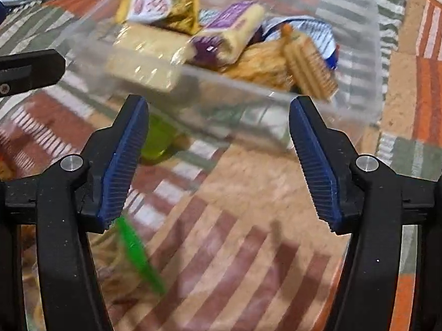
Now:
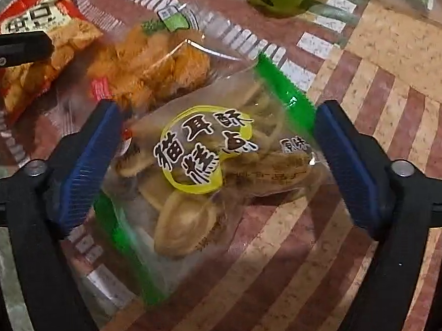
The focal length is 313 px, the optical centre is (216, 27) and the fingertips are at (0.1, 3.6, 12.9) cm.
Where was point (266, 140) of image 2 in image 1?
[107, 268]
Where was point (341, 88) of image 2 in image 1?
[185, 230]
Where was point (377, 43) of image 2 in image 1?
[227, 187]
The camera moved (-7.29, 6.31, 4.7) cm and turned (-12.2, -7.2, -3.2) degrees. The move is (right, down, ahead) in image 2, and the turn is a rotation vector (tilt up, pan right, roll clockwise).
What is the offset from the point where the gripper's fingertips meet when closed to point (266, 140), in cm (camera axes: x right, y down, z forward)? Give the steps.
Match in image 1: (107, 268)
Lens distortion: too large to triangulate
Estimated depth ≈ 11.6 cm
Right of the camera ≈ 2.0 cm
Down from the camera ≈ 4.4 cm
Offset = (right, down, depth) - fingertips = (2.0, 4.4, 11.6) - (0.1, 3.6, 12.9) = (1.9, 0.8, -1.3) cm
Between the fingers? yes
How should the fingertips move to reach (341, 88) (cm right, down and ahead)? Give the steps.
Match in image 1: (185, 230)
Lens distortion: too large to triangulate
Estimated depth ≈ 16.3 cm
Right of the camera ≈ 7.0 cm
Down from the camera ≈ 3.4 cm
Offset = (right, down, depth) - fingertips = (7.0, 3.4, 16.3) - (0.1, 3.6, 12.9) = (6.9, -0.2, 3.4) cm
Between the fingers? no
